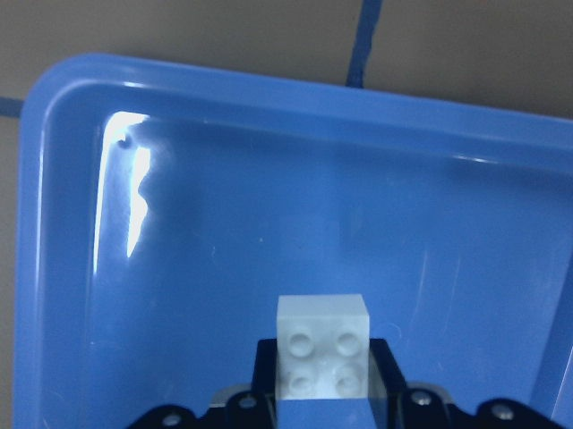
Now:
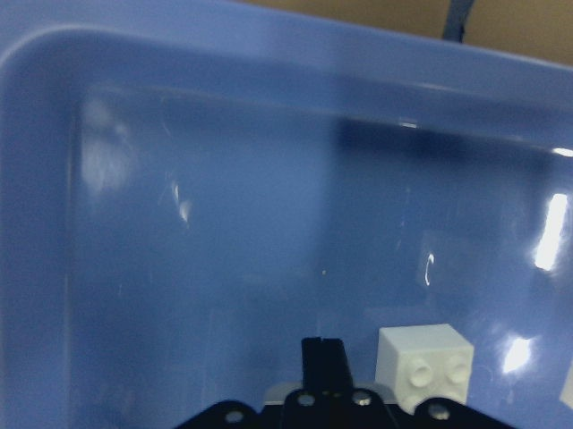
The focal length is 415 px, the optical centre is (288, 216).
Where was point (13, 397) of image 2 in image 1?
[50, 301]
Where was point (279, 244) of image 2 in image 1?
[229, 219]
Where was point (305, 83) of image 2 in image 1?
[234, 109]
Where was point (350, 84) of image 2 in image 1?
[262, 110]
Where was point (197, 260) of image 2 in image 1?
[173, 227]
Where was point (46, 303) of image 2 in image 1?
[75, 247]
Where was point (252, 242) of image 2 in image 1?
[210, 217]
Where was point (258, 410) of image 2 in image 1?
on the gripper
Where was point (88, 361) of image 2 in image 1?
[101, 291]
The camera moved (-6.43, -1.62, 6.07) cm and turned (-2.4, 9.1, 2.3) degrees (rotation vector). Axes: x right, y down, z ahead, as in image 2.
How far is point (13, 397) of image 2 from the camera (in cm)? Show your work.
In image 1: (50, 301)
Lens distortion: small
Without the rotation = (50, 301) rotated by (2.4, -9.1, -2.3) degrees = (-41, 303)
Shift in y = 303 - 397 = -94 px
Pixels from centre = 303 - 216 = 87 px
Depth = (focal length * move down - pixels from centre * move ahead) / shift = (415 * (-1.62) - 87 * 6.07) / (-94) = (-672.3 - 528.09) / (-94) = -1200.39 / (-94) = 12.8 cm
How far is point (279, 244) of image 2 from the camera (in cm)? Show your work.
In image 1: (229, 219)
Lens distortion: small
Without the rotation = (229, 219) rotated by (2.4, -9.1, -2.3) degrees = (159, 205)
Shift in x = 159 - 279 = -120 px
Pixels from centre = 159 - 288 = -129 px
Depth = (focal length * move right - pixels from centre * move ahead) / shift = (415 * (-6.43) - (-129) * 6.07) / (-120) = (-2668.45 - (-783.03)) / (-120) = -1885.42 / (-120) = 15.7 cm
